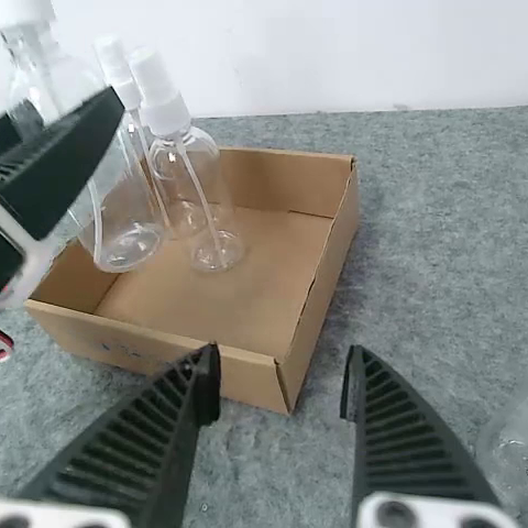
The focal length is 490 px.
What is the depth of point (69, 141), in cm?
18.7
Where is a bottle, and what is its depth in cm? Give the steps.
Position in the image: (184, 154)
Endpoints: (151, 167), (217, 150)
Size in pixels = √((217 - 151)² + (167 - 150)²) = 68 px
Actual size ≈ 4.1 cm
Distance = focal length × actual size / size in pixels = 490 × 4.1 / 68 = 29.5 cm
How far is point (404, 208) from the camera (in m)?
0.37
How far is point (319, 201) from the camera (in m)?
0.36
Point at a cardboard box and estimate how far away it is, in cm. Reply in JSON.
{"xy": [287, 204], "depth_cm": 37.6}
